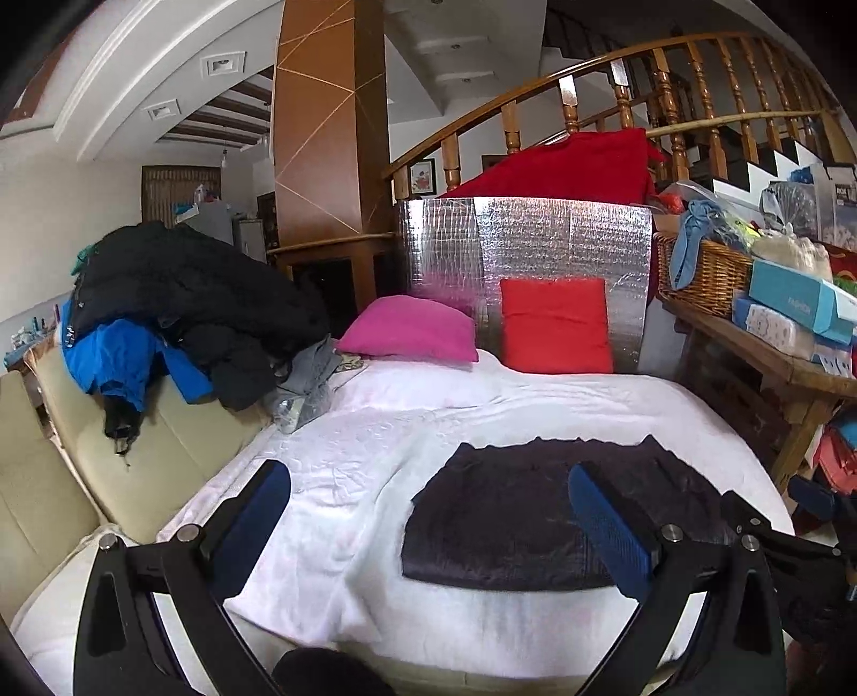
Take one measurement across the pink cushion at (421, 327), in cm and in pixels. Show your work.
Actual size ≈ 36.7 cm
Endpoints: (353, 322), (475, 332)
Apparent size = √((475 − 353)² + (332 − 322)²) = 122 px
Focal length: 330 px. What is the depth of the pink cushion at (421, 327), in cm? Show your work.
Depth = focal length × actual size / apparent size = 330 × 36.7 / 122 = 99.3 cm
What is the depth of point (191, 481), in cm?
54.5
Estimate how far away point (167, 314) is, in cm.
53.4
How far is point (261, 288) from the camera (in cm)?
78.2
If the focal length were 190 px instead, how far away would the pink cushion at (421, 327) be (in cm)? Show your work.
Depth = focal length × actual size / apparent size = 190 × 36.7 / 122 = 57.2 cm
